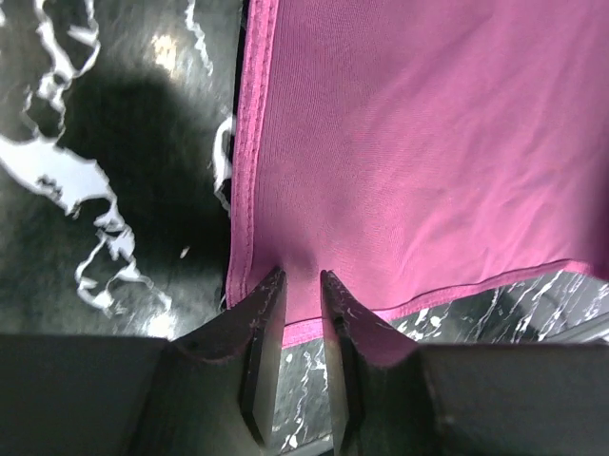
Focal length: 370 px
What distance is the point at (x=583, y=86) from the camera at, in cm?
20.0 centimetres
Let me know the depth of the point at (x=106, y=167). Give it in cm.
10.1 centimetres
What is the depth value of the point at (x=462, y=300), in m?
0.248 metres
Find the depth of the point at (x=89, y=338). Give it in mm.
34 millimetres
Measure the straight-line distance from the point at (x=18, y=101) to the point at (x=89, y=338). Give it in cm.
8.0 centimetres
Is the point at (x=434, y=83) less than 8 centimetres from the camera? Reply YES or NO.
NO
